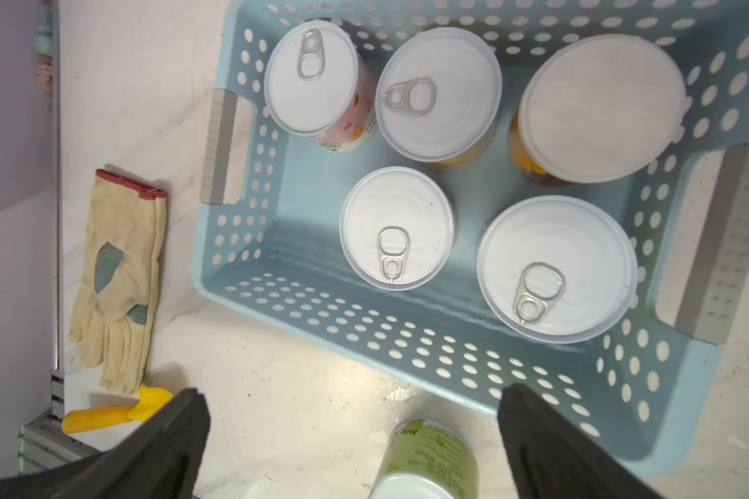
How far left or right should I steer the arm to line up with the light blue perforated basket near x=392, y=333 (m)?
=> 0.028 metres right.
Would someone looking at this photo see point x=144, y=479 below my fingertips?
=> Yes.
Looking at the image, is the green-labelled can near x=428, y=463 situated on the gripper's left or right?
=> Right.
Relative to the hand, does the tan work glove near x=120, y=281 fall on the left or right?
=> Left.
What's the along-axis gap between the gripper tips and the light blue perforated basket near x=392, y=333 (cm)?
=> Approximately 10.5 centimetres.
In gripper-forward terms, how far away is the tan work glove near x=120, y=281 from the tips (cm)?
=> Approximately 24.2 centimetres.
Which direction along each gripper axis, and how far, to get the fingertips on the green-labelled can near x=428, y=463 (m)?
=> 0.053 metres right, 0.145 metres down and 0.062 metres forward.
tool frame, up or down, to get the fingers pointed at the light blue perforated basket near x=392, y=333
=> Down.
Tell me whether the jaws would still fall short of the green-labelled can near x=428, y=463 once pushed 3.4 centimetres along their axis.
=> Yes.
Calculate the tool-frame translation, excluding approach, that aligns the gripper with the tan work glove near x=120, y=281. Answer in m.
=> 0.279 metres left and 0.136 metres down.
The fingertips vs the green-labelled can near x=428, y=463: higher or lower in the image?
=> Higher.
